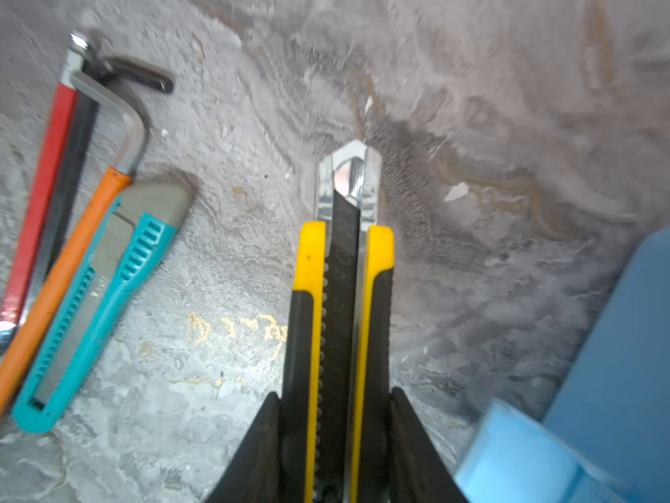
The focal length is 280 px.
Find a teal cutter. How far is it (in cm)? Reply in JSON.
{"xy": [135, 233], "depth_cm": 14.2}
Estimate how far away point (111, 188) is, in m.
0.15
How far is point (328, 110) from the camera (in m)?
0.15
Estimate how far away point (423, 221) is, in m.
0.15
